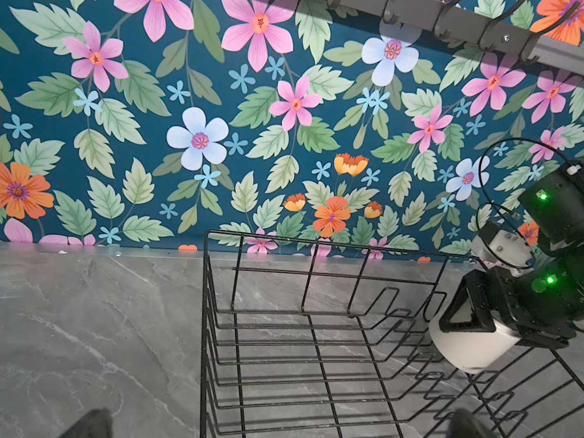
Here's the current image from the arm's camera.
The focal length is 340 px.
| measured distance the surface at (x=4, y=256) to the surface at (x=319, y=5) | 21.2 in. |
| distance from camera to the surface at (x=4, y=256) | 18.4 in. |
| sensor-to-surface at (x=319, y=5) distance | 17.4 in. |
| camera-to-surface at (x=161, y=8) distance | 15.8 in. |
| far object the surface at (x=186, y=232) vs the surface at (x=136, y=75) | The surface at (x=186, y=232). |
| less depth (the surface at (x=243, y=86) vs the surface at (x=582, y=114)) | The surface at (x=243, y=86). |
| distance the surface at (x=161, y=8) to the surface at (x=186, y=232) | 12.1 in. |
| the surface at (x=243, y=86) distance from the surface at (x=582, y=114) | 24.0 in. |
